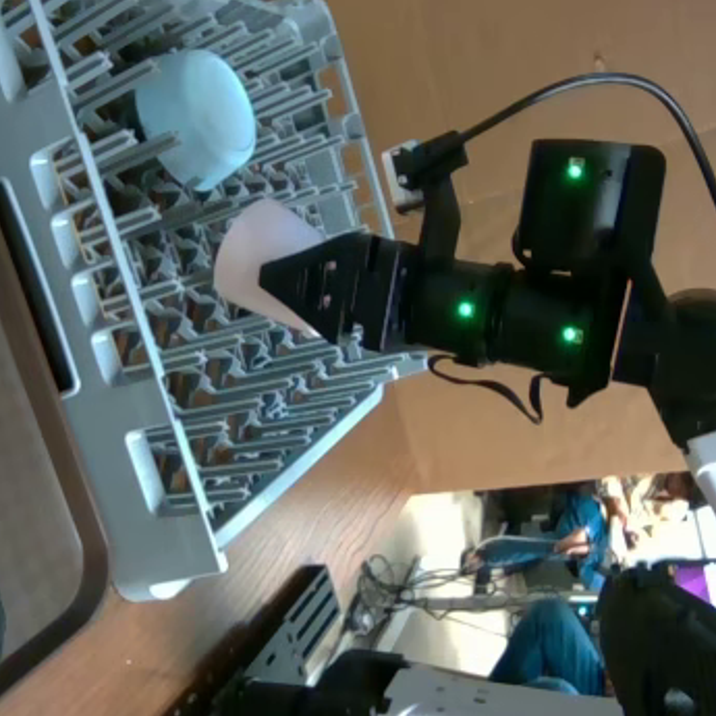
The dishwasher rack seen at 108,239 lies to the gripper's left.
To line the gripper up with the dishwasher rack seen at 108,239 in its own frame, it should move 119mm to the left and 43mm down.
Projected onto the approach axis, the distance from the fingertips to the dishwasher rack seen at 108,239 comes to 339mm.
